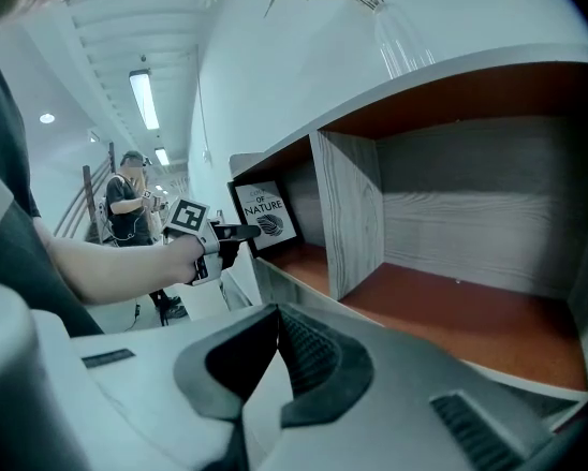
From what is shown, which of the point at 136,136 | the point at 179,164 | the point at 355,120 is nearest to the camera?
the point at 355,120

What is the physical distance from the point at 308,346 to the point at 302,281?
0.186 metres

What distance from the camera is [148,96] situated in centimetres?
94.4

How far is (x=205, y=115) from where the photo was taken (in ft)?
3.327

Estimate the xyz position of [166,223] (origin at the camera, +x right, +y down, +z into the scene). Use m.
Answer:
(-0.213, -0.017, 0.225)

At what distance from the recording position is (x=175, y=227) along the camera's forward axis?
23.2cm

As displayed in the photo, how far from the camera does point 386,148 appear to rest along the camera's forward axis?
0.208m

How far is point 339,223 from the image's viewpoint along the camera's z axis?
18.1 cm

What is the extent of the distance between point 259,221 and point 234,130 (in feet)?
1.792

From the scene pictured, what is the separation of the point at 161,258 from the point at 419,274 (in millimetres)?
408

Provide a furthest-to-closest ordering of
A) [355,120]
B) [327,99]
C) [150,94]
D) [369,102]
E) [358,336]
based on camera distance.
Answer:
[150,94] > [327,99] > [355,120] > [369,102] > [358,336]

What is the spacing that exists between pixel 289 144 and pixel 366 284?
8.57 inches

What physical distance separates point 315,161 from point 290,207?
0.945ft

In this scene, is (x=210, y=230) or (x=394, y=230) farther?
(x=210, y=230)

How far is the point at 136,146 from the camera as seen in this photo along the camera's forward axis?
2126mm

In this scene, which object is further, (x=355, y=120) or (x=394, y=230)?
(x=394, y=230)

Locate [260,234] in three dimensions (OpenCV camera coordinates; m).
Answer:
(-0.080, -0.002, 0.380)

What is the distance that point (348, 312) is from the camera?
0.636ft

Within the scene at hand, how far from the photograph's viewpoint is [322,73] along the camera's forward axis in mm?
233

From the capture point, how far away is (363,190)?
0.202m

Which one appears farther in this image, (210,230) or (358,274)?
(210,230)

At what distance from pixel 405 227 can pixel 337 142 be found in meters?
0.165

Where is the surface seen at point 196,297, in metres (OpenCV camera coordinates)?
(-0.665, 0.449, 0.987)
